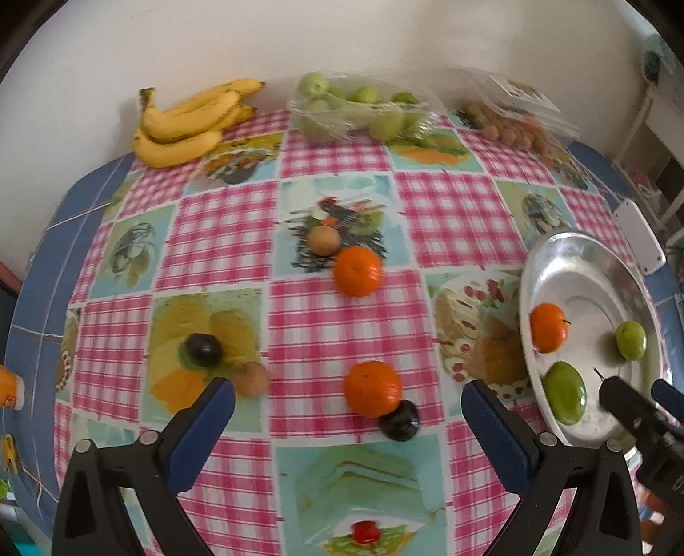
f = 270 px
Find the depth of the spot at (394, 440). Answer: Approx. 14.7 cm
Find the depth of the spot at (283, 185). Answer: Approx. 27.6 cm
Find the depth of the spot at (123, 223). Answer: Approx. 27.3 cm
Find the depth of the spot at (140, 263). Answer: Approx. 23.9 cm
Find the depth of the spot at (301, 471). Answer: Approx. 14.8 cm
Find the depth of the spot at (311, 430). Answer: Approx. 16.3 cm
